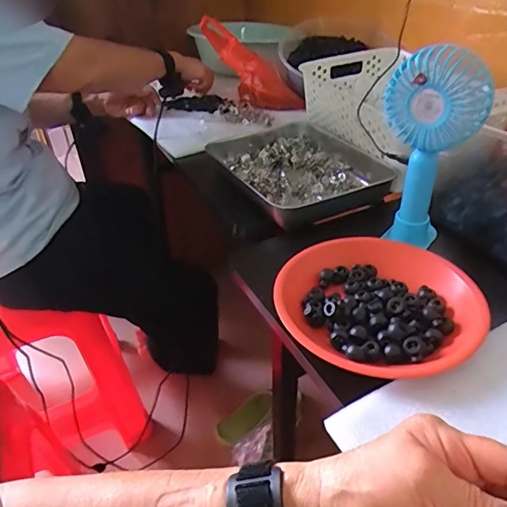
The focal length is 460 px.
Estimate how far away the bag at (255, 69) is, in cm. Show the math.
Edges: (204, 15), (288, 110)
Actual size ≈ 27.5 cm
Size in pixels = √((288 - 204)² + (110 - 15)²) = 127 px
Distance = focal length × actual size / size in pixels = 460 × 27.5 / 127 = 99.6 cm
